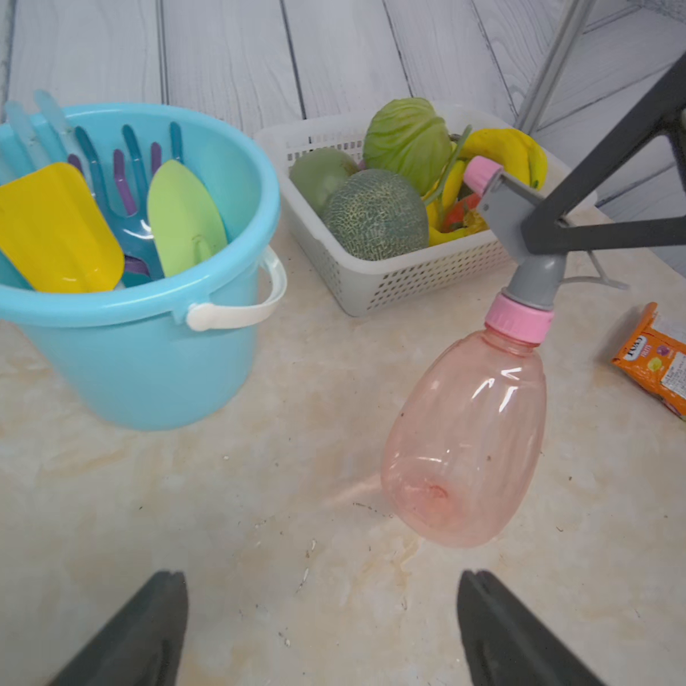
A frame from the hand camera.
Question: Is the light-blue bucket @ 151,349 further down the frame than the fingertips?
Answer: no

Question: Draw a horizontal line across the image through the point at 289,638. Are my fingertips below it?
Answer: no

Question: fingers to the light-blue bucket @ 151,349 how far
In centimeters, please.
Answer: ~17.9 cm

